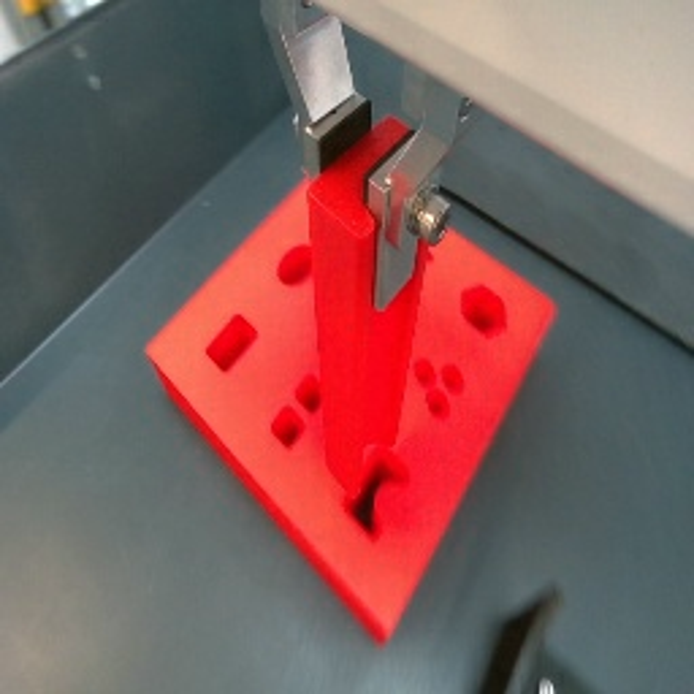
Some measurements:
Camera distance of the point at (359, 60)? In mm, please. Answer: 473 mm
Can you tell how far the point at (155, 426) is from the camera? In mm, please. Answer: 343 mm
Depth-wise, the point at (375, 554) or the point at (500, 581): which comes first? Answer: The point at (375, 554)
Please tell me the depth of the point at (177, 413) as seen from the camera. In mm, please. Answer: 349 mm
